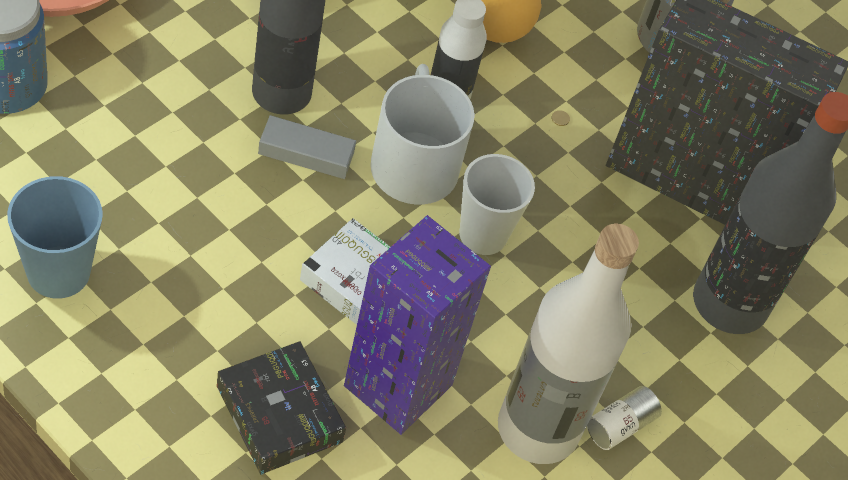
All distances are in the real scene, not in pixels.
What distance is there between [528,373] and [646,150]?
338mm

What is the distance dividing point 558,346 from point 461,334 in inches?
4.50

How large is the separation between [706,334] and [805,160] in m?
0.244

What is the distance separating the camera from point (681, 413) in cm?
155.3

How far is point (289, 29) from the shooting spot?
1573 millimetres

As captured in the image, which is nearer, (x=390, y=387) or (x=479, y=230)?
(x=390, y=387)

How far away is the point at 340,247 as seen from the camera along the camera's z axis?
1566 millimetres

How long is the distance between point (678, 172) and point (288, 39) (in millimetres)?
400

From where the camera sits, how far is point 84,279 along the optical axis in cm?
152.0

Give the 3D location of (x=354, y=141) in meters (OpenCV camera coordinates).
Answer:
(-0.067, -0.095, 1.645)

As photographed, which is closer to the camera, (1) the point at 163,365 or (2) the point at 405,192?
(1) the point at 163,365

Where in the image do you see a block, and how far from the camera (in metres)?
(307,147), 1.633 metres

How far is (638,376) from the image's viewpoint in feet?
5.147

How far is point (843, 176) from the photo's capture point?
1.738 meters

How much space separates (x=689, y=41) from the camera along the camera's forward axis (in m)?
1.526

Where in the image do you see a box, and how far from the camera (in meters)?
(718,104), 1.563 meters

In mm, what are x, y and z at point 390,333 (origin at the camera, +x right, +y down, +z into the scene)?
(-28, 77, 1399)

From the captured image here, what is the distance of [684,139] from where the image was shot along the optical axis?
5.309 feet

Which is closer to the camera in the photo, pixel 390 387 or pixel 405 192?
pixel 390 387
